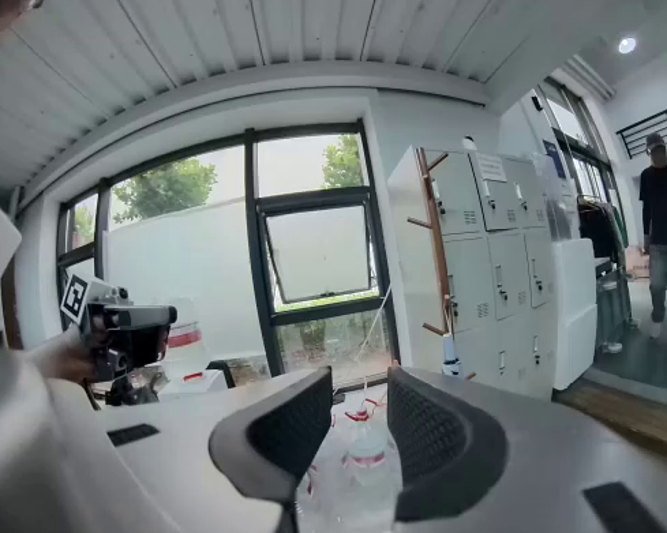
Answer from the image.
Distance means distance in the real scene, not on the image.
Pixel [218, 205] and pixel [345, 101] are 1.29 m apart.
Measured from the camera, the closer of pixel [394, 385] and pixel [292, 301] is pixel [394, 385].
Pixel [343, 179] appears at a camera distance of 1.67 m.
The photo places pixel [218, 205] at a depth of 1.54 m.
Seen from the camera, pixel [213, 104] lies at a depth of 1.28 m.
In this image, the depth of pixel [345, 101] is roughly 1.37 m.
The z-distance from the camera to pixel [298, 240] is 1.69 m.
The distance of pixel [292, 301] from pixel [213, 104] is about 1.77 m.
